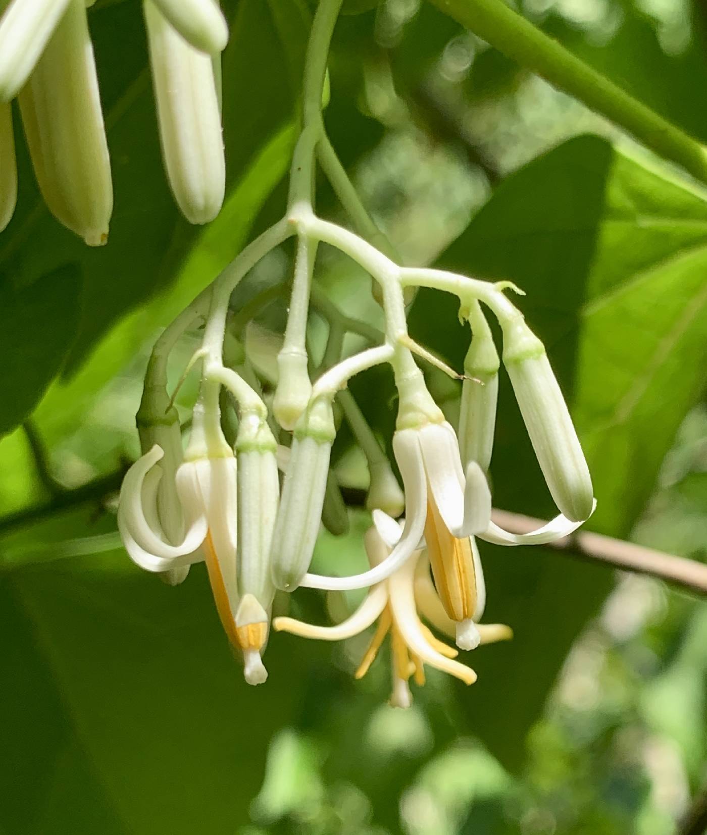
Q1. From the camera's point of view, which is nearer: the flower cluster at (288, 511) or the spot at (199, 671)?
A1. I'd say the flower cluster at (288, 511).

Q2. What's the camera's distance to the yellow anther at (450, 567), in centimeters? Round it.
A2. 10 cm, roughly.

Q3. Give me the depth of the pale green flower tube at (547, 421). Give it in centimeters. Round it.
A3. About 10 cm.

Q4. What's the distance from my viewpoint to the white flower at (399, 620), in centimeters? Round it.
A4. Maybe 12 cm.

Q5. depth from camera for the curled white petal at (409, 530)
Give it in centimeters. Round it.
A5. The depth is 10 cm.

Q6. distance the white flower at (399, 620) and the pale green flower tube at (547, 421)
Give it in centimeters. Round it.
A6. The distance is about 3 cm.

Q7. Which of these two is further from the camera: the unopened flower bud at (172, 457), the spot at (659, 223)?
A7. The spot at (659, 223) is farther.

